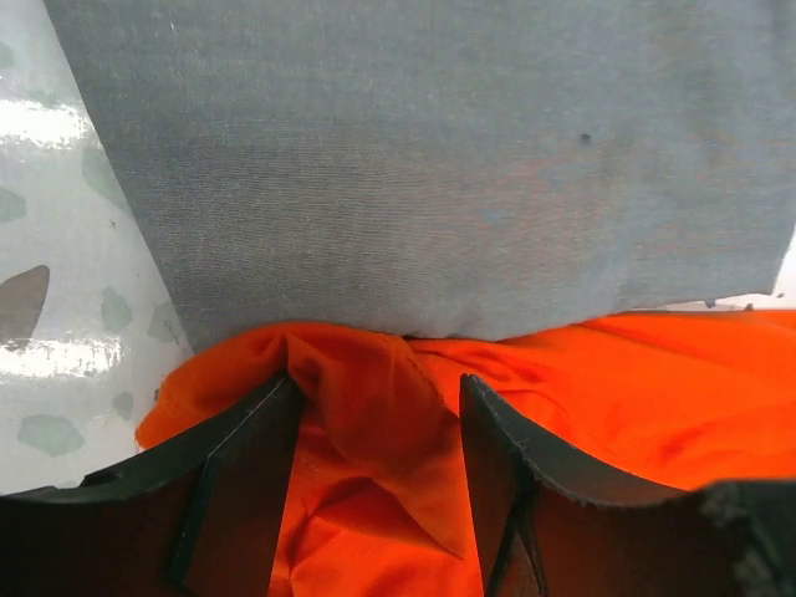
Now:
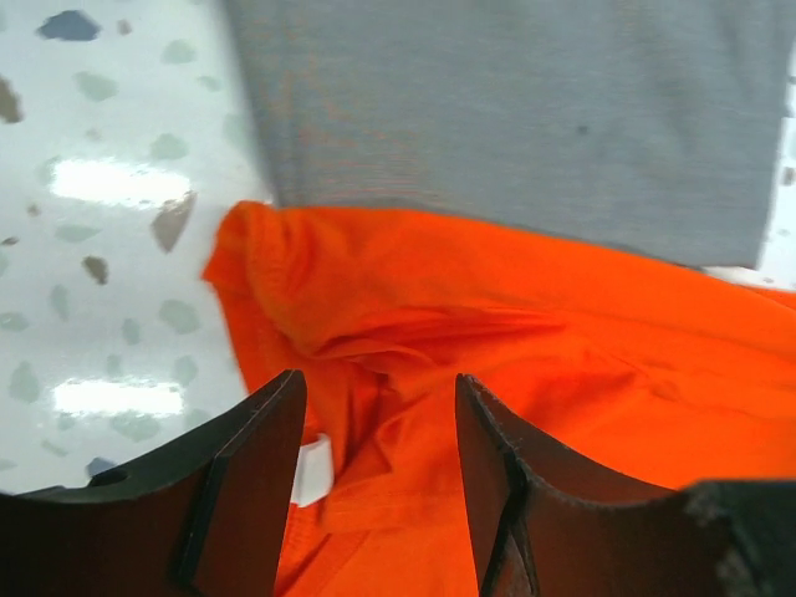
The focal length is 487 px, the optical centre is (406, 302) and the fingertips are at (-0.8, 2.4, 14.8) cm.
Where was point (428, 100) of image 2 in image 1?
[379, 114]
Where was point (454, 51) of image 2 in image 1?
[415, 39]
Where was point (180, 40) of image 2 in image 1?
out of view
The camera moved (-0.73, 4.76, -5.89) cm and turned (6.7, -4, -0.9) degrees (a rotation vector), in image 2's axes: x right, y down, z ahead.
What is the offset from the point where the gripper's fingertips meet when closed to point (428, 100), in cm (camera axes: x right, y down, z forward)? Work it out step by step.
In image 1: (379, 114)
Lens distortion: small
With the camera's turn undone = (379, 114) rotated by (-6.7, 4, 0.9) degrees = (416, 177)
Parallax in y = 177 - 100 = 77 px
Pixels from centre = 177 - 302 = -125 px
Depth = (focal length * move down - pixels from centre * move ahead) / parallax = (487 * 4.76 - (-125) * (-5.89)) / 77 = (2318.12 - 736.25) / 77 = 1581.87 / 77 = 20.5 cm
Right of the camera = (x - centre x) * depth / focal length = (428 - 406) * 20.5 / 487 = 0.9 cm
Down from the camera = (y - centre y) * depth / focal length = (100 - 302) * 20.5 / 487 = -8.5 cm
From the fingertips = (right, down, depth) - fingertips = (0.9, -8.5, 20.5) - (-0.8, 2.4, 14.8) = (1.7, -10.9, 5.7) cm
Would the fingertips close on that exact spot? no
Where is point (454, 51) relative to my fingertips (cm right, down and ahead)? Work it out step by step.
In image 1: (415, 39)
Lens distortion: small
With the camera's turn undone = (415, 39) rotated by (-6.7, 4, 0.9) degrees = (451, 108)
Parallax in y = 108 - 51 = 57 px
Pixels from centre = 108 - 302 = -194 px
Depth = (focal length * move down - pixels from centre * move ahead) / parallax = (487 * 4.76 - (-194) * (-5.89)) / 57 = (2318.12 - 1142.66) / 57 = 1175.46 / 57 = 20.6 cm
Right of the camera = (x - centre x) * depth / focal length = (454 - 406) * 20.6 / 487 = 2.0 cm
Down from the camera = (y - centre y) * depth / focal length = (51 - 302) * 20.6 / 487 = -10.6 cm
From the fingertips = (right, down, depth) - fingertips = (2.0, -10.6, 20.6) - (-0.8, 2.4, 14.8) = (2.8, -13.0, 5.8) cm
Would the fingertips close on that exact spot? no
